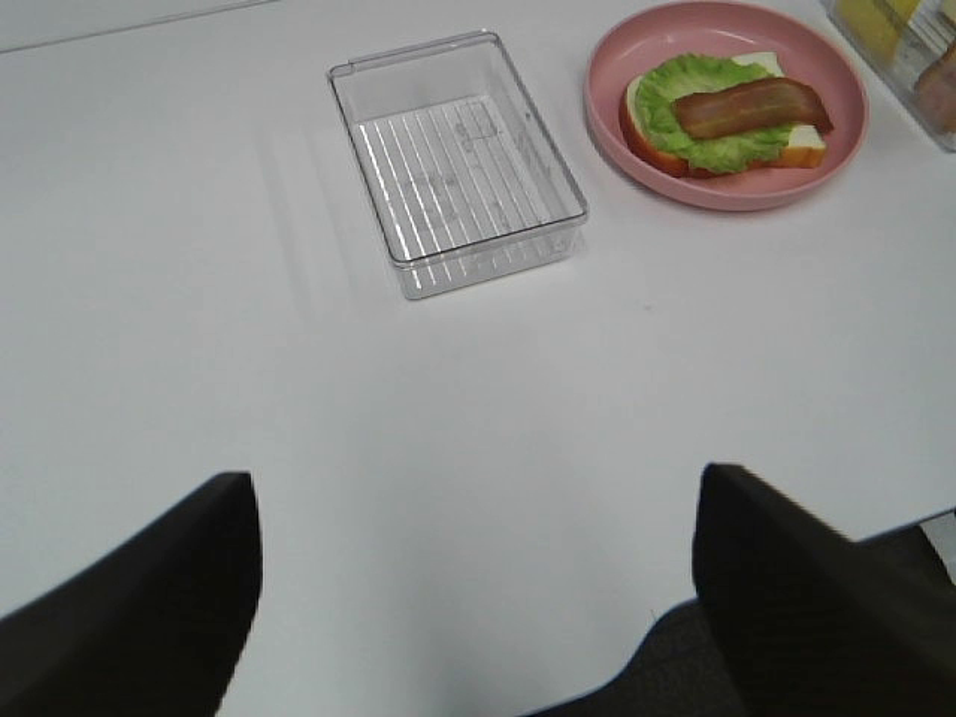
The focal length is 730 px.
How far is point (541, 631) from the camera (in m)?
0.383
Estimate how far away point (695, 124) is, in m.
0.535
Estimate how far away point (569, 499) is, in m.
0.420
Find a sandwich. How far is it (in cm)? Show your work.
Location: (725, 117)
Edges: (620, 118), (824, 111)
Apparent size = √((824 − 620)² + (118 − 111)²) = 204 px
Actual size ≈ 15.0 cm
Distance from the camera = focal length × actual size / apparent size = 730 × 15.0 / 204 = 53.7 cm
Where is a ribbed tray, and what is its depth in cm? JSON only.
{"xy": [456, 165], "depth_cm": 55.6}
